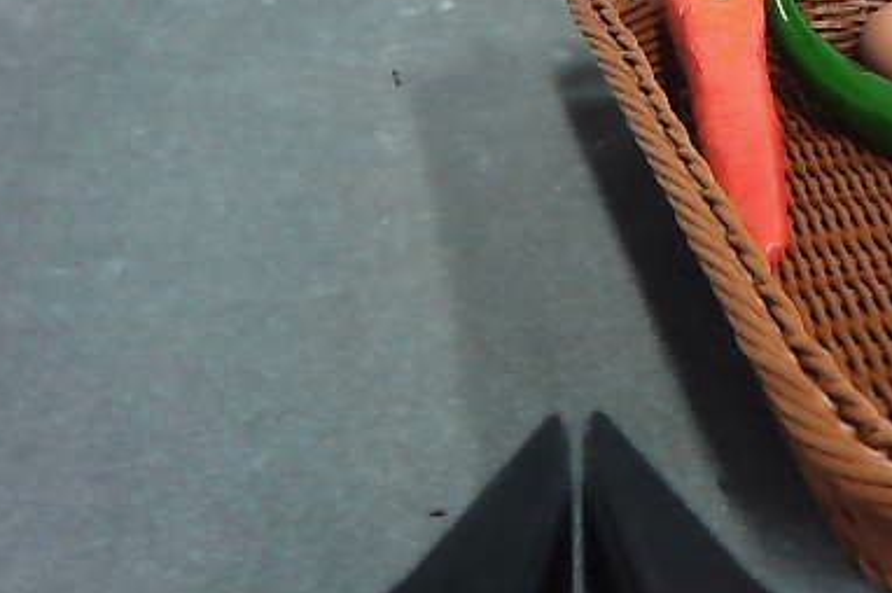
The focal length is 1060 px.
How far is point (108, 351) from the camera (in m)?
0.320
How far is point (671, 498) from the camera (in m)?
0.100
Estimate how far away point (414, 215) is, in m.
0.382
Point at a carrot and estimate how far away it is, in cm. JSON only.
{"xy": [718, 22], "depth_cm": 38.5}
